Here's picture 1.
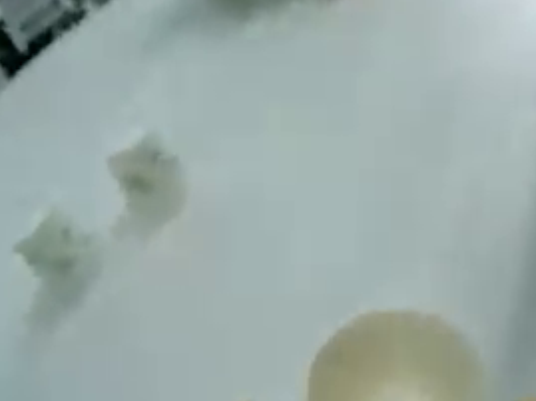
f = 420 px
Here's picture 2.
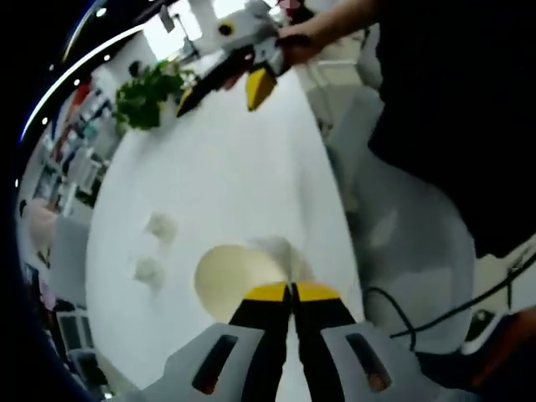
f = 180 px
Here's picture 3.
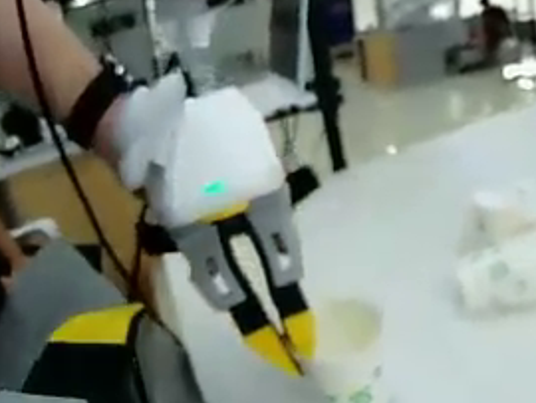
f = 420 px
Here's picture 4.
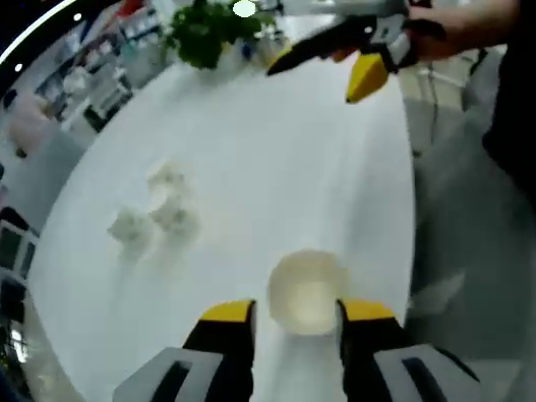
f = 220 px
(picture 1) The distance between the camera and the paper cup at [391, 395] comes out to 14.2 cm.
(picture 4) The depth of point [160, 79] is 92.4 cm.
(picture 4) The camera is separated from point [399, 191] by 29.3 cm.
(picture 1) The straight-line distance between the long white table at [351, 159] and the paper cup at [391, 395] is 27.6 cm.
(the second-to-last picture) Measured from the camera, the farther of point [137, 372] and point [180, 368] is point [180, 368].
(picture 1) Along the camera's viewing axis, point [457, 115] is 39.9 cm out.
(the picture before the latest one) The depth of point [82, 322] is 11.0 cm.
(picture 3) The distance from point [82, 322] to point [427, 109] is 428.5 cm.
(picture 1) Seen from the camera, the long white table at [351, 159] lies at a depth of 39.2 cm.
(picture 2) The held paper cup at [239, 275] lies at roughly 10.1 cm from the camera.
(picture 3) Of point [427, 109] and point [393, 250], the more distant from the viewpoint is point [427, 109].
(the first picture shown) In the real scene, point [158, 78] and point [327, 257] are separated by 43.2 cm, point to point.
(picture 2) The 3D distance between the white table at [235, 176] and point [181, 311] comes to 33.3 cm.
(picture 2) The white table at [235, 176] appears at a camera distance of 39.5 cm.
